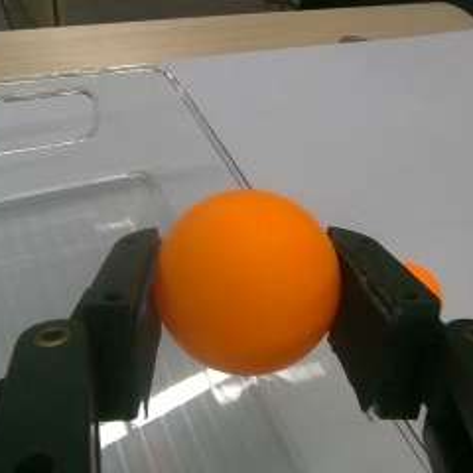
Prompt: Please work out how wide the orange ping-pong ball at x=249, y=270 is.
1: 33 millimeters
2: 53 millimeters
Response: 1: 33 millimeters

Prompt: How far into the scene is the orange ping-pong ball at x=249, y=270, counting from the camera?
1: 70 millimeters
2: 99 millimeters
3: 50 millimeters
Response: 1: 70 millimeters

